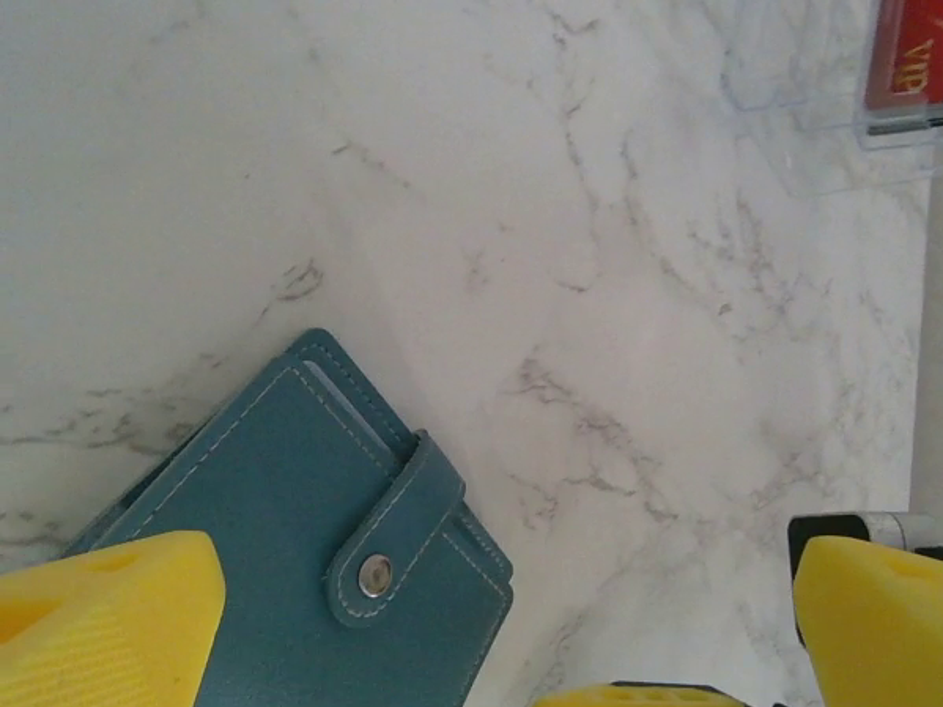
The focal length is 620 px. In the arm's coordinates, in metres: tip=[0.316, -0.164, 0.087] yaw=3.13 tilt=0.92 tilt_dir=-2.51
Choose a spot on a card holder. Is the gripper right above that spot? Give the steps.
Card holder: at (787, 98)
Going straight down, the gripper lands at: (309, 501)
Error right in the picture ≈ 0.304 m
Error up in the picture ≈ 0.189 m
Picture right, in the arm's axes = (cos(yaw), sin(yaw)) = (cos(3.13), sin(3.13)) = (-1.000, 0.012)
Picture up, in the arm's axes = (-sin(yaw), cos(yaw)) = (-0.012, -1.000)
Move = error right × picture right + error up × picture up = 0.304 × (-1.000, 0.012) + 0.189 × (-0.012, -1.000) = (-0.306, -0.185) m
Target = tip + move = (0.316, -0.164) + (-0.306, -0.185) = (0.010, -0.349) m
Length of the move = √((-0.306)² + (-0.185)²) = 0.358 m
Lined up (within 0.02 m)? 0.358 ≥ 0.02, so no
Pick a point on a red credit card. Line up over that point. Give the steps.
Red credit card: at (932, 54)
Going straight down, the gripper lands at: (309, 501)
Error right in the picture ≈ 0.290 m
Error up in the picture ≈ 0.183 m
Picture right, in the arm's axes = (cos(yaw), sin(yaw)) = (cos(3.13), sin(3.13)) = (-1.000, 0.012)
Picture up, in the arm's axes = (-sin(yaw), cos(yaw)) = (-0.012, -1.000)
Move = error right × picture right + error up × picture up = 0.290 × (-1.000, 0.012) + 0.183 × (-0.012, -1.000) = (-0.292, -0.180) m
Target = tip + move = (0.316, -0.164) + (-0.292, -0.180) = (0.024, -0.344) m
Length of the move = √((-0.292)² + (-0.180)²) = 0.343 m
Lined up before moving (within 0.02 m)? 0.343 ≥ 0.02, so no
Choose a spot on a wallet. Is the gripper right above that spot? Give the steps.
Wallet: at (285, 551)
Going straight down, the gripper lands at: (309, 501)
Error right in the picture ≈ -0.006 m
Error up in the picture ≈ -0.010 m
Picture right, in the arm's axes = (cos(yaw), sin(yaw)) = (cos(3.13), sin(3.13)) = (-1.000, 0.012)
Picture up, in the arm's axes = (-sin(yaw), cos(yaw)) = (-0.012, -1.000)
Move = error right × picture right + error up × picture up = -0.006 × (-1.000, 0.012) + (-0.010) × (-0.012, -1.000) = (0.006, 0.010) m
Target = tip + move = (0.316, -0.164) + (0.006, 0.010) = (0.322, -0.154) m
Length of the move = √(0.006² + 0.010²) = 0.012 m
Lined up (within 0.02 m)? 0.012 < 0.02, so yes
